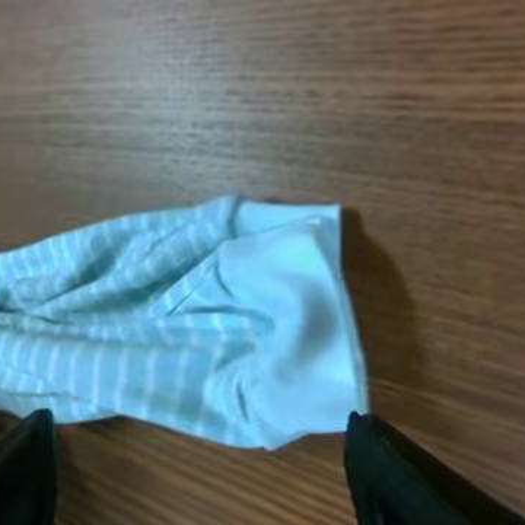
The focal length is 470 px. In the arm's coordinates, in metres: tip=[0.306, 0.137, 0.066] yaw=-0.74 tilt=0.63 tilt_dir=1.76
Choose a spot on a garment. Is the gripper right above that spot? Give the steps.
Garment: at (164, 318)
Where the gripper would land: (300, 369)
Gap right in the picture ≈ -0.056 m
Gap up in the picture ≈ 0.008 m
Picture right, in the arm's axes = (cos(yaw), sin(yaw)) = (cos(-0.74), sin(-0.74)) = (0.738, -0.674)
Picture up, in the arm's axes = (-sin(yaw), cos(yaw)) = (0.674, 0.738)
Move = gap right · picture right + gap up · picture up = -0.056 · (0.738, -0.674) + 0.008 · (0.674, 0.738) = (-0.036, 0.044) m
Target = tip + move = (0.306, 0.137) + (-0.036, 0.044) = (0.270, 0.181) m
Length of the move = √((-0.036)² + 0.044²) = 0.057 m
Lined up (within 0.02 m)? 0.057 ≥ 0.02, so no
